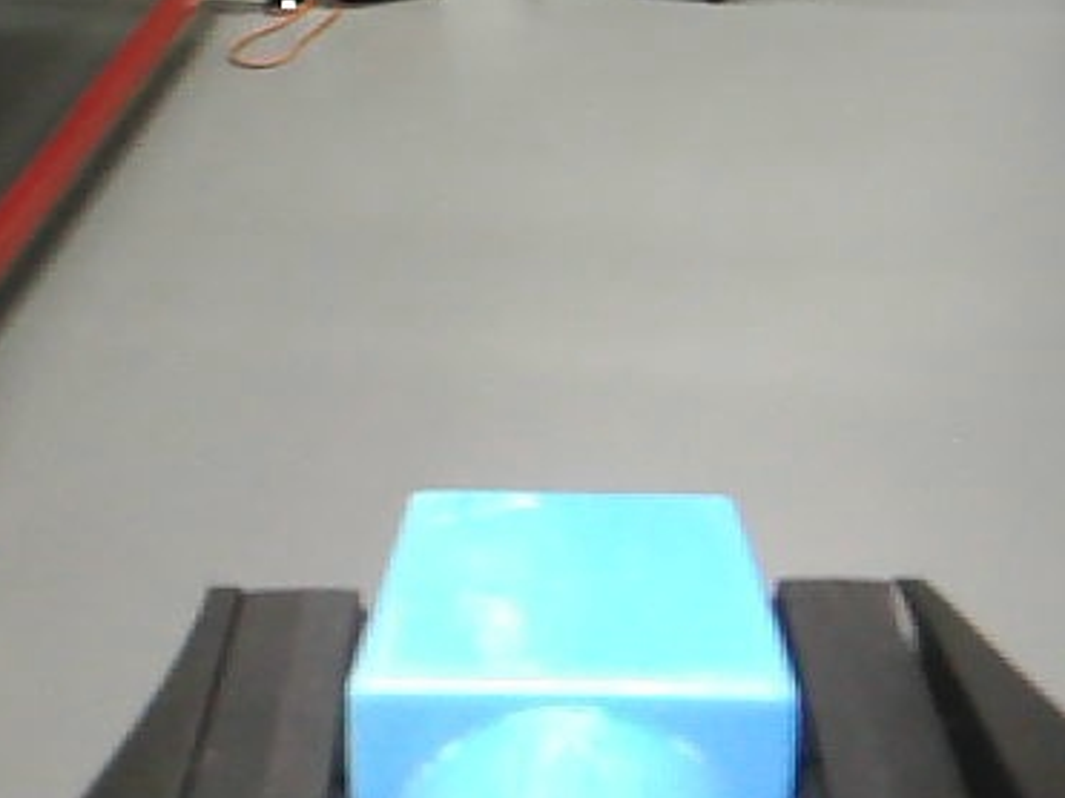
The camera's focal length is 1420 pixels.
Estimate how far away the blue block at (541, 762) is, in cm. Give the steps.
True span ≈ 3.0 cm
Edges: (350, 759), (794, 768)
Span in the image = sqrt((794 - 350)^2 + (768 - 759)^2) = 444 px
Distance from the camera = focal length * true span / span in the image = 1420 * 3.0 / 444 = 9.6 cm
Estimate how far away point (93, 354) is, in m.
1.848
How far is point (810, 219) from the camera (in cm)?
204.8
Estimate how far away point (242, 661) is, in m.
0.103
